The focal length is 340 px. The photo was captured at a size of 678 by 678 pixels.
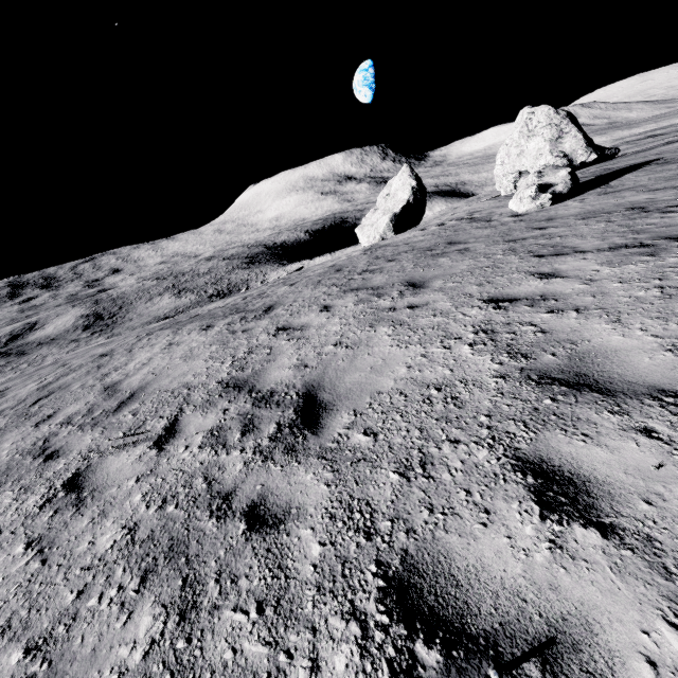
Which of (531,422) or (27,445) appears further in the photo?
(27,445)

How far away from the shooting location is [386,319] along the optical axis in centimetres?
558

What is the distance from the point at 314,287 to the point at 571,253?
21.5ft

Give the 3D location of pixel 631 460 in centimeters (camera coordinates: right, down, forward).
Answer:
(176, 73, 203)

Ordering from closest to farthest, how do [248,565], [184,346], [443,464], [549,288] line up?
[248,565] → [443,464] → [549,288] → [184,346]

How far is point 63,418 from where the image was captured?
617 centimetres

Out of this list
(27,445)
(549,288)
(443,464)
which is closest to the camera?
(443,464)

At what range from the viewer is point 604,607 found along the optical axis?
1459mm

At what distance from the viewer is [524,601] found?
157 centimetres

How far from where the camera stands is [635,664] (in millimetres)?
1281

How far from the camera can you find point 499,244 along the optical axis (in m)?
8.12

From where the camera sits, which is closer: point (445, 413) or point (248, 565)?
point (248, 565)

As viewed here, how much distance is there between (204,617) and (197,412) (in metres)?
2.96

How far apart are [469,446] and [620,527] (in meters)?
0.94

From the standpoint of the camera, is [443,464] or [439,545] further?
[443,464]

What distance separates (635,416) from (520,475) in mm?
927

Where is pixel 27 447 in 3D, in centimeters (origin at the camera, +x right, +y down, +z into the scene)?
(-495, 172, 538)

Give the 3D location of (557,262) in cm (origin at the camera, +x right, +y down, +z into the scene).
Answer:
(359, -126, 556)

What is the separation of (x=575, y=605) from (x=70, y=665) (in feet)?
8.92

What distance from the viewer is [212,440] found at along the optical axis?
12.5 ft

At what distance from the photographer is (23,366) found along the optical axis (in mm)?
50531

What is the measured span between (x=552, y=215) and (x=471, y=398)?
358 inches

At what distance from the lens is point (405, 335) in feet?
15.6
